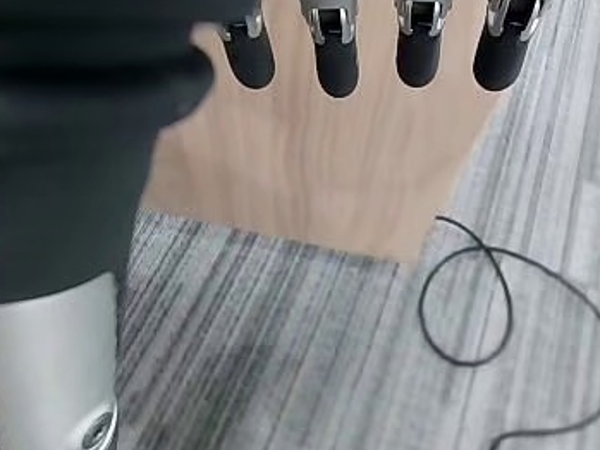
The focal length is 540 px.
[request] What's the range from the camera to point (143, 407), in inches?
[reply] roughly 21.3 inches
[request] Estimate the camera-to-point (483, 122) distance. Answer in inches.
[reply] roughly 14.7 inches
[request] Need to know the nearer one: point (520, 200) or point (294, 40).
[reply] point (294, 40)
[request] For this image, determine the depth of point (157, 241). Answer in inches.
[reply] roughly 24.4 inches
